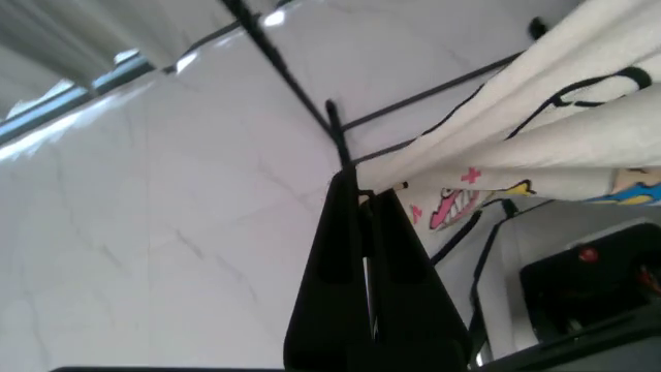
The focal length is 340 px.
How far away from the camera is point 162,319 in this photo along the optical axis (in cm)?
118.6

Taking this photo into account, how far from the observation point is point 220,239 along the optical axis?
1.22m

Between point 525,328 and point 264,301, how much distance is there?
0.74 metres

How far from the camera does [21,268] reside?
59.15 inches

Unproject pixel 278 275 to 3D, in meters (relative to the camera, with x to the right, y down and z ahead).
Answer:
(-0.165, 0.292, 1.105)

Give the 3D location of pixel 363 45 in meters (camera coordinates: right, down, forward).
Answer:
(0.134, -0.547, 1.294)

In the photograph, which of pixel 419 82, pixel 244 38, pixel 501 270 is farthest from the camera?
pixel 244 38

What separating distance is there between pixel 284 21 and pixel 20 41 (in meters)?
1.04

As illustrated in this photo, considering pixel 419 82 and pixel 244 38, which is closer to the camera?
pixel 419 82

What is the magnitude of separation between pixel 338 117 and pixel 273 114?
0.913 feet

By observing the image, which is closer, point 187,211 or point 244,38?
point 187,211

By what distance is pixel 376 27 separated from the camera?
130.2 centimetres

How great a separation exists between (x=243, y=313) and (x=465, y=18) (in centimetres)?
128.9

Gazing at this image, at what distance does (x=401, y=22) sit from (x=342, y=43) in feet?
0.78

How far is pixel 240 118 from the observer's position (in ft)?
4.49

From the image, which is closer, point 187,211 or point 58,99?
point 187,211

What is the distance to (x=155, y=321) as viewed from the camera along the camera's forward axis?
3.910 feet

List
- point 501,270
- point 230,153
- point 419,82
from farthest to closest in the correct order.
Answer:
point 230,153
point 419,82
point 501,270

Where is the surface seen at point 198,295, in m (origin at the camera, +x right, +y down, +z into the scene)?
(-0.456, 0.380, 1.173)

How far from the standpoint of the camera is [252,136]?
132.1 cm

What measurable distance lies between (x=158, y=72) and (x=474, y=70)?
1.40m

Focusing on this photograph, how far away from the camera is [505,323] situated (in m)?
0.67

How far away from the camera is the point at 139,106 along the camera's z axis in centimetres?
157.1
